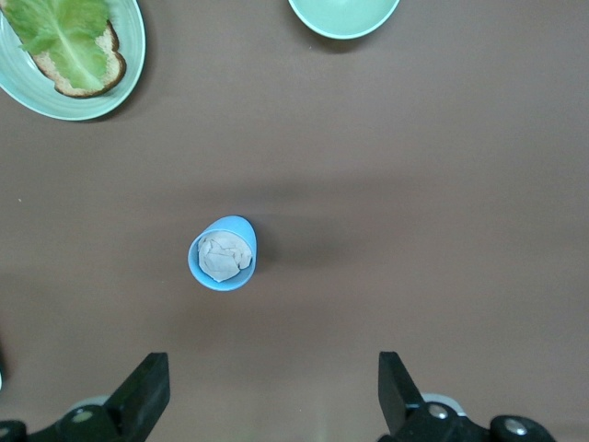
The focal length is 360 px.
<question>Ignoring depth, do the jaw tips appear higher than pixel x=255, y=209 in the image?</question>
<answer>No.</answer>
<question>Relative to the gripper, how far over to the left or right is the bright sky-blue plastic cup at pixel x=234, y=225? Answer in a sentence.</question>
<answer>Lining my fingers up with the bright sky-blue plastic cup at pixel x=234, y=225 takes a sideways move of 6.9 centimetres left.</answer>
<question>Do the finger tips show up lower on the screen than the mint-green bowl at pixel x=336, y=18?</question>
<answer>Yes.</answer>
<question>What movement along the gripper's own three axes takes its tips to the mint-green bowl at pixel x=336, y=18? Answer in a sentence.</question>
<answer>The fingertips will meet the mint-green bowl at pixel x=336, y=18 after a gripper-frame move of 5.6 centimetres right, 28.5 centimetres up and 28.6 centimetres forward.</answer>
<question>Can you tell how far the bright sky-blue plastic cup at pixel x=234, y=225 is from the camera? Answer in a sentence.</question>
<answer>From where the picture was taken, the bright sky-blue plastic cup at pixel x=234, y=225 is about 44.8 centimetres away.</answer>
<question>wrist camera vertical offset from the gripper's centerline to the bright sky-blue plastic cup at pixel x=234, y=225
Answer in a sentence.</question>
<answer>In the tool frame, the up-or-down offset from the tool line to the bright sky-blue plastic cup at pixel x=234, y=225 is 3.7 centimetres up.</answer>
